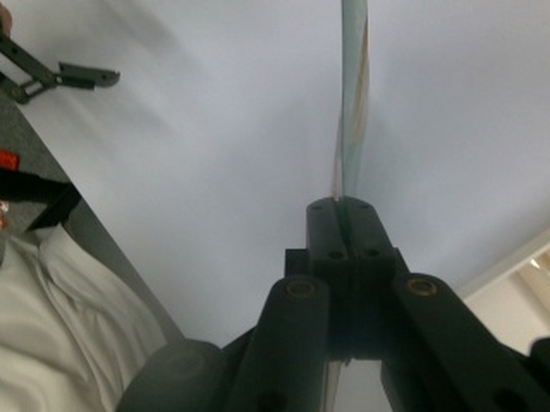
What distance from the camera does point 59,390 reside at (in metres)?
0.405

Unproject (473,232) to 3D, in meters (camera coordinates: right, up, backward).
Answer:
(0.161, -0.022, -0.290)

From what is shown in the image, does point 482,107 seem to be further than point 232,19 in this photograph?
No

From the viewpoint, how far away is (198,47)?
1.129ft

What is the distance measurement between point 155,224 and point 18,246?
0.287 m

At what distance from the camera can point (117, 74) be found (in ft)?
0.971

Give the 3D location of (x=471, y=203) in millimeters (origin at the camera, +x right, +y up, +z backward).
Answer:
(159, 2, -290)

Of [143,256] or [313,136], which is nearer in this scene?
[313,136]

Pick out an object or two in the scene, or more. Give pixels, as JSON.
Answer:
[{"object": "pouch", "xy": [353, 103]}]

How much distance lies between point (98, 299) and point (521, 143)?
0.482 m

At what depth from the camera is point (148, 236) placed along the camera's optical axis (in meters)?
0.366

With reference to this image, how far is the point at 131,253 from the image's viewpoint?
370 mm

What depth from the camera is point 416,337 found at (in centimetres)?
6.0

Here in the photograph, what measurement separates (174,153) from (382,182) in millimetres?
192

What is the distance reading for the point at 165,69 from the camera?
354mm

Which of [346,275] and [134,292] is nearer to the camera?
[346,275]

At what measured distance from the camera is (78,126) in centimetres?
38.3

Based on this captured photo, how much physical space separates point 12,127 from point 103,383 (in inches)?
49.98
